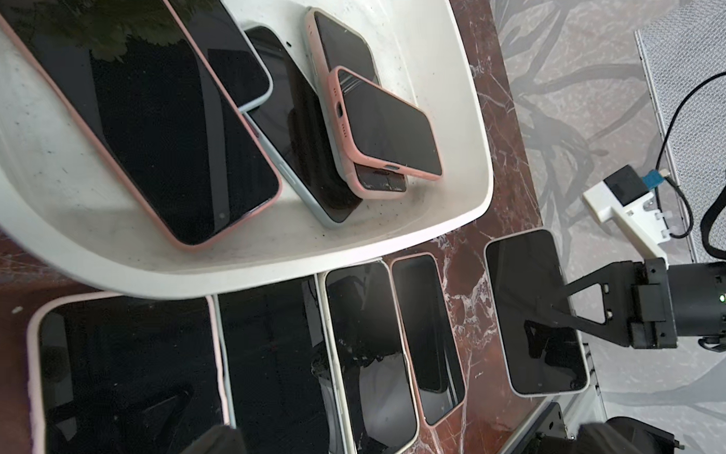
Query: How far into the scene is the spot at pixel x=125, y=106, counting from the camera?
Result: 8.2 inches
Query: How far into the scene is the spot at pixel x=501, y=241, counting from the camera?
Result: 14.2 inches
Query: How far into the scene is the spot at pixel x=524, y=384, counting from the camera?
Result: 12.2 inches
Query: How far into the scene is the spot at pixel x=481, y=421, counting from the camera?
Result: 14.5 inches
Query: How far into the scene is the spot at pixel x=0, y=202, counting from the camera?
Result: 4.8 inches
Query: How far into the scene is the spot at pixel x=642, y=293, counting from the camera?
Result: 9.5 inches
